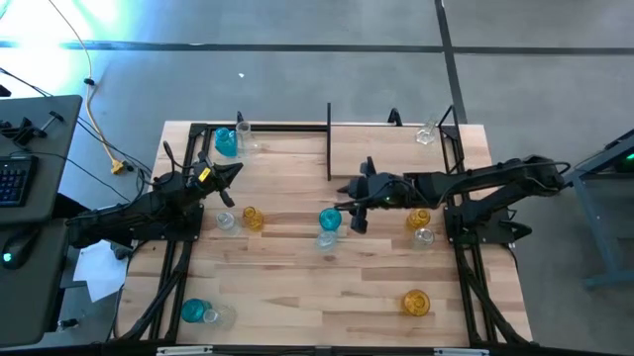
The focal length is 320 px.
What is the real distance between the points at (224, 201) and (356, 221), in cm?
35.8
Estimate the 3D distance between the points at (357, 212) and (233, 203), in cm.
34.2
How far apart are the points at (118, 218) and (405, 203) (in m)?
0.751
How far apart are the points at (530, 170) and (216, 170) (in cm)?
78.9
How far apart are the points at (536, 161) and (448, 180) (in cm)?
19.6
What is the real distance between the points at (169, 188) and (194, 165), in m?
0.087
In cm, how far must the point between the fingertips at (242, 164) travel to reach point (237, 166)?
1.7
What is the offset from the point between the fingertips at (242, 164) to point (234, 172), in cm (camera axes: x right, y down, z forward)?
-1.8, 2.4, -1.8
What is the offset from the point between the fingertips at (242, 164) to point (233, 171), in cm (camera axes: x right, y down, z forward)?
-2.1, 2.1, -2.0
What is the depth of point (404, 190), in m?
0.705
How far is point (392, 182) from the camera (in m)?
0.681
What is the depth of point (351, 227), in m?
0.778
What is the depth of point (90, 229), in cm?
85.0
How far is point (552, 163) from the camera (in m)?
0.682
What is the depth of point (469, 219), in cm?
89.7
